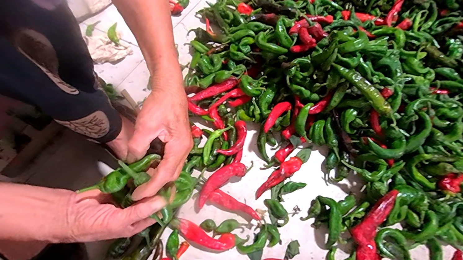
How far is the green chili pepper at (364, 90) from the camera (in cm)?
39.2
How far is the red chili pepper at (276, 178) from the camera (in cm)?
42.6
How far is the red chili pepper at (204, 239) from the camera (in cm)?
38.0
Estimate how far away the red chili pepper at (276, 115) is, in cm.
44.0
